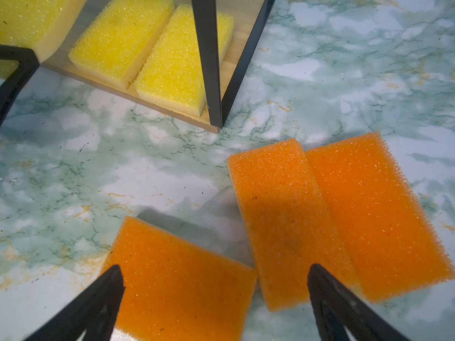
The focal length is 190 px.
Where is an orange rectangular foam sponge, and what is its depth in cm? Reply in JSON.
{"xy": [189, 289], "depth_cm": 14.3}
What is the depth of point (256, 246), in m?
0.148
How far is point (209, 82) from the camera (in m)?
0.133
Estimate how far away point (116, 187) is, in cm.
18.9
